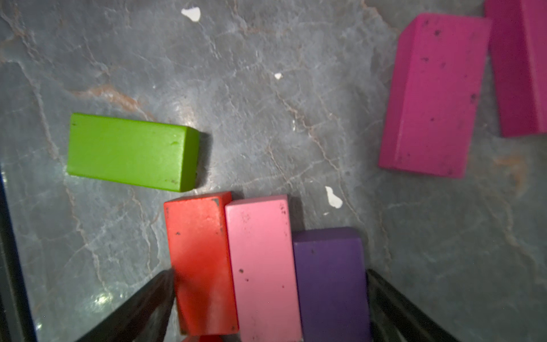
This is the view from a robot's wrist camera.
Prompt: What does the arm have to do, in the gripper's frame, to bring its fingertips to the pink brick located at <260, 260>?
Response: left: 0.4 cm / up: 1.7 cm / back: 0.3 cm

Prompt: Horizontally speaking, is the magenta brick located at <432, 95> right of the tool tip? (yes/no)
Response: yes

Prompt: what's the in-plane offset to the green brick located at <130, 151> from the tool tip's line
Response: left: 6.6 cm / up: 5.5 cm

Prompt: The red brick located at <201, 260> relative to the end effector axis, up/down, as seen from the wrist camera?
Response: up: 1.5 cm

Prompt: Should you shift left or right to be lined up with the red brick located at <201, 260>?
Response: left

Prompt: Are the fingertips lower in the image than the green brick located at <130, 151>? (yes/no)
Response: yes

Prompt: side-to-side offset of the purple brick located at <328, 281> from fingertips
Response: right: 2.6 cm

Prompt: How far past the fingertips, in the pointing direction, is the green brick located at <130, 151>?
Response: approximately 2.2 cm

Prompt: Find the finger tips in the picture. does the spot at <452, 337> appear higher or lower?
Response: lower

